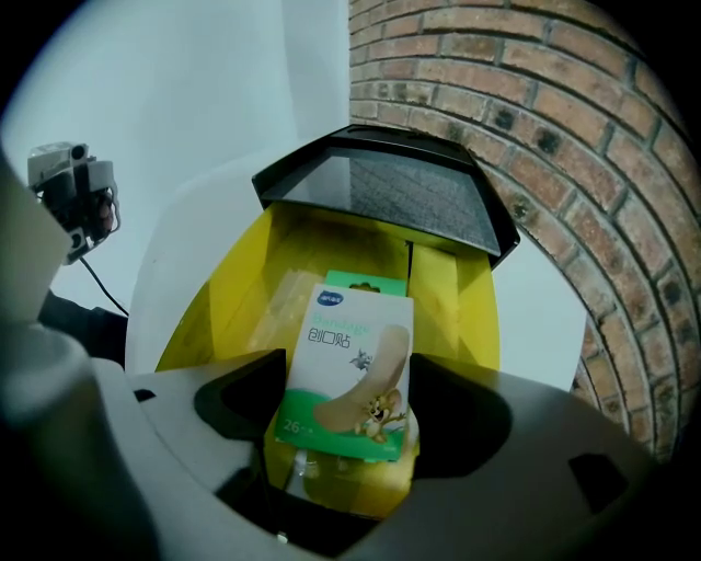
**what is distance of the yellow plastic container at <230, 295> to the camera
I need it in cm.**
12.3 centimeters.

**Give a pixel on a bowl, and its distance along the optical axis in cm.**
Can't see any bowl.

**Assess if the spot at pixel <296, 182> is at a larger distance from the camera than the spot at pixel <434, 139>. Reply YES or NO.**
NO.

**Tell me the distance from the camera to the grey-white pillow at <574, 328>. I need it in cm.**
Grey-white pillow not visible.

**How far is the spot at pixel <359, 204> from the spot at pixel <452, 153> (cm)?**
18.0 centimeters.

**Compute the depth of the small white-and-green cardboard package in camera coordinates. I need it in cm.**
10.2 centimeters.

